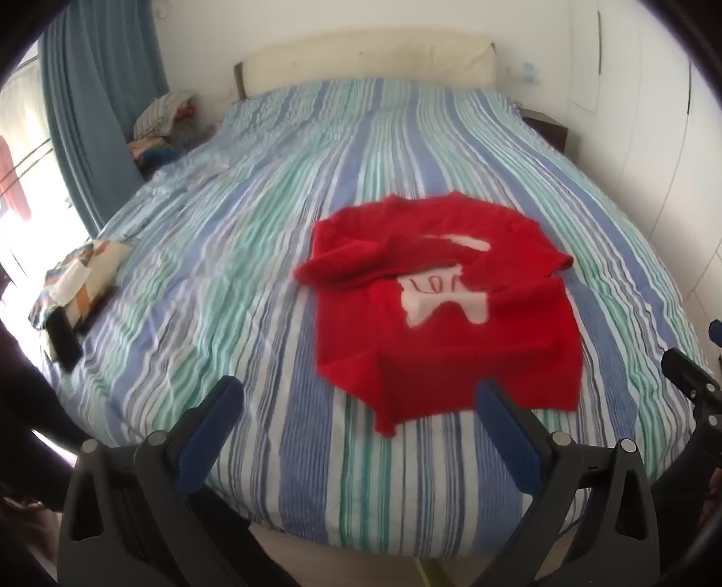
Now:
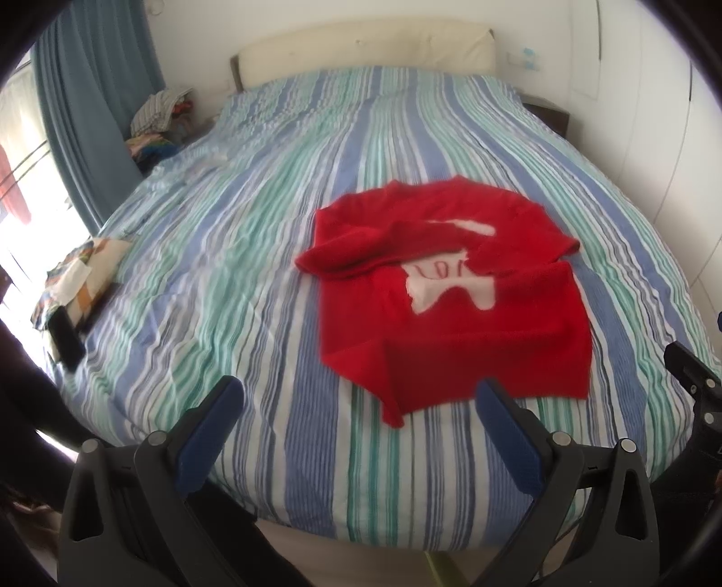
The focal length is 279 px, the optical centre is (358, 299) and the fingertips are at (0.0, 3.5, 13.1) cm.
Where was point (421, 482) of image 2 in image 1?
[412, 490]
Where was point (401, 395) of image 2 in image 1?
[394, 406]
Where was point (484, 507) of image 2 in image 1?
[474, 516]
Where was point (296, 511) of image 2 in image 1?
[290, 516]
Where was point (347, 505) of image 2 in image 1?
[339, 512]
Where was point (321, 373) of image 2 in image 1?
[316, 383]
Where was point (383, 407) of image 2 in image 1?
[376, 417]
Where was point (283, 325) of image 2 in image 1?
[280, 335]
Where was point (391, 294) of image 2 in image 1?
[386, 307]
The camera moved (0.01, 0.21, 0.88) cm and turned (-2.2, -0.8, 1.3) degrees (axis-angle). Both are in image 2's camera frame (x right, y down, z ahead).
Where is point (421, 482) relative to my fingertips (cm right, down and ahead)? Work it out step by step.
Match in image 1: (412, 490)
Lens distortion: too large to triangulate
Estimated depth ≈ 21.3 cm
Right of the camera ≈ 5.8 cm
Down from the camera ≈ 17.0 cm
Offset = (right, down, depth) - fingertips = (5.8, 17.0, 21.3) - (0.0, 3.5, 13.1) = (5.8, 13.5, 8.2) cm
Between the fingers? no
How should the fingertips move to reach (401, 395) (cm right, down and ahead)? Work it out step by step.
Match in image 1: (394, 406)
Lens distortion: small
With the camera's turn undone = (394, 406) rotated by (2.2, 0.8, -1.3) degrees = (400, 393)
Parallax in y = 393 - 395 = -2 px, too small to triangulate
Estimated depth ≈ 26.6 cm
Right of the camera ≈ 4.2 cm
Down from the camera ≈ 9.7 cm
Offset = (right, down, depth) - fingertips = (4.2, 9.7, 26.6) - (0.0, 3.5, 13.1) = (4.2, 6.2, 13.5) cm
Between the fingers? no
